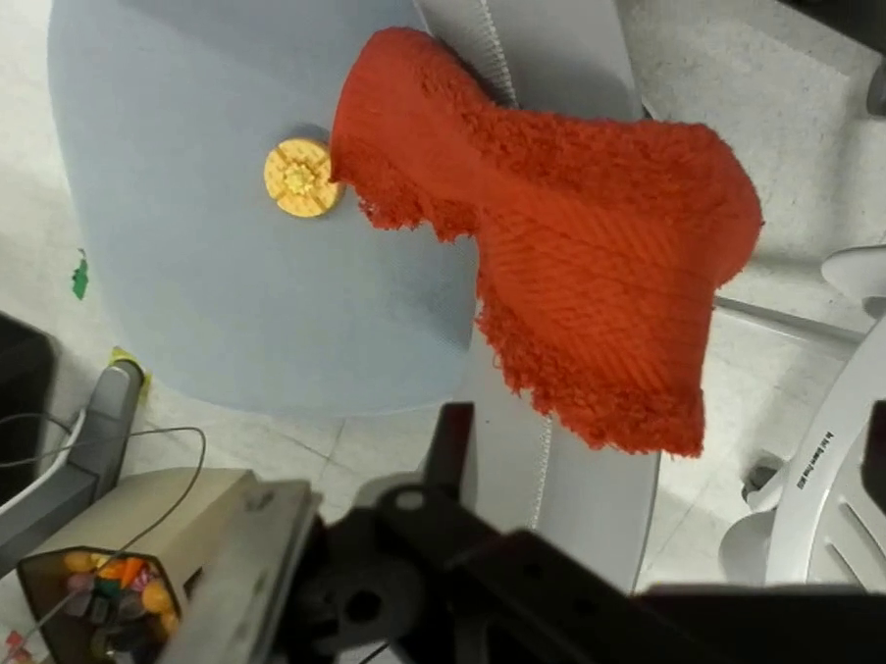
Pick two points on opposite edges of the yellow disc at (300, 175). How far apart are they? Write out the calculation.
True size ≈ 7.5 cm
Edge pixels: (288, 137), (314, 217)
Size in pixels = √((314 − 288)² + (217 − 137)²) = 84 px
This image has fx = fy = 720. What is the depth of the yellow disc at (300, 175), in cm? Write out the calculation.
Depth = focal length × true size / size in pixels = 720 × 7.5 / 84 = 64.3 cm
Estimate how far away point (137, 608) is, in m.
1.259
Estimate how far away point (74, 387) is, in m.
1.381
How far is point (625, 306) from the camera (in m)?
0.207
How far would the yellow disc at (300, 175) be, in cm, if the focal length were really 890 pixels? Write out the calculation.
Depth = focal length × true size / size in pixels = 890 × 7.5 / 84 = 79.5 cm
